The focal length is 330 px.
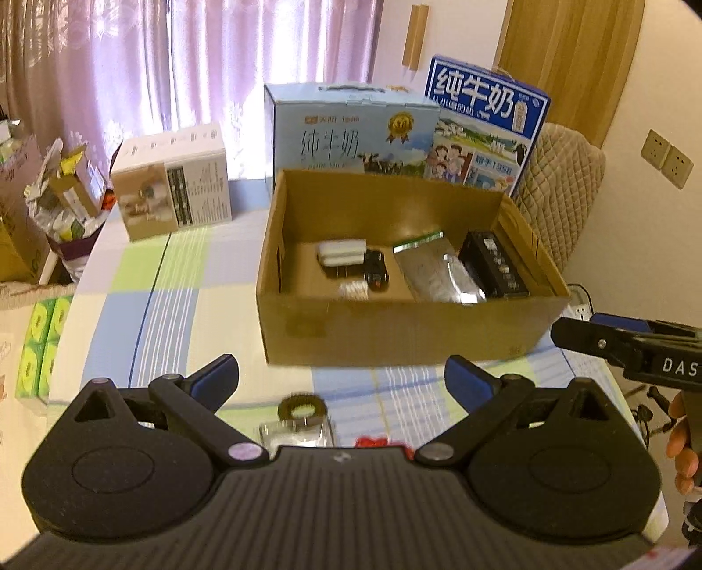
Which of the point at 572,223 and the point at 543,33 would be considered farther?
the point at 572,223

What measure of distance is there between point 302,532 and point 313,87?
1.764 ft

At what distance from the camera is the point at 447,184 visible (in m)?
0.42

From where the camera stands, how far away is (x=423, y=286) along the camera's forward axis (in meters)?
0.43

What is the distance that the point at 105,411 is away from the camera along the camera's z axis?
72 mm

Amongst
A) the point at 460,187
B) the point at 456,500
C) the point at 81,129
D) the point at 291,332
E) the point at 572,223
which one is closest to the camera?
the point at 456,500

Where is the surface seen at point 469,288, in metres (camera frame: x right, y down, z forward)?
(0.160, 0.013, 0.392)

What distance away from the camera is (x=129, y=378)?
1.006ft

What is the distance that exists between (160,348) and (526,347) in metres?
0.45

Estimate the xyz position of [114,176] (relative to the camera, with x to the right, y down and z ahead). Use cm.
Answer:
(-31.9, -14.2, 36.1)

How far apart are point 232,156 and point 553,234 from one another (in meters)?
1.30

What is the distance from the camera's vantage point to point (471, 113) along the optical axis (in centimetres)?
49.6

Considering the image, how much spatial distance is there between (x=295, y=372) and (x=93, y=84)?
1447mm

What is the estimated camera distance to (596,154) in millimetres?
661

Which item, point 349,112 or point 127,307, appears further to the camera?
point 349,112

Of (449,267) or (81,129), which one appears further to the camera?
(81,129)

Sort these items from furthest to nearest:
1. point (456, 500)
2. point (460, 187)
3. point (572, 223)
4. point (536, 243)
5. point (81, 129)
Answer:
point (81, 129) → point (572, 223) → point (460, 187) → point (536, 243) → point (456, 500)

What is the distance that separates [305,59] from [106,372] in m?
1.29

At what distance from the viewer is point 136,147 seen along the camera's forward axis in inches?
16.06

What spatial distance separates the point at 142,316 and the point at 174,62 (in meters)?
1.15

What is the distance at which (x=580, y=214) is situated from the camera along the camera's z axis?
0.79m

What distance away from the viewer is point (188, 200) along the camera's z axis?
0.45m

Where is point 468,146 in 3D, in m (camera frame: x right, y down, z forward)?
(0.235, -0.244, 0.540)
